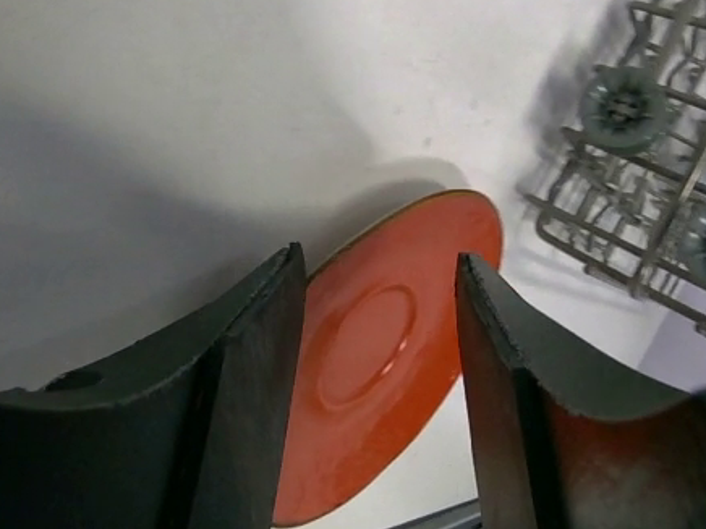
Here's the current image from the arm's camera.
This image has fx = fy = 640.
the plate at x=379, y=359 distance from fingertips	2.7 inches
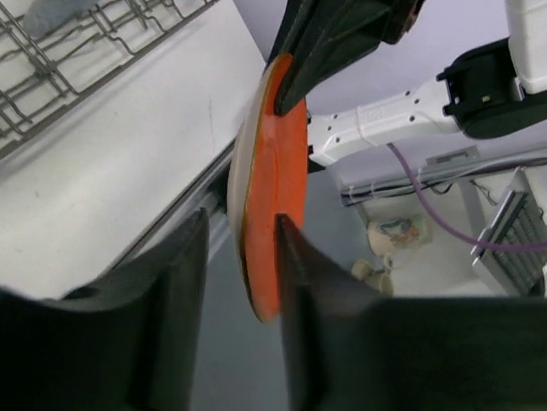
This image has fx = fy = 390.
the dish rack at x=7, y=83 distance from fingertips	14.7 inches
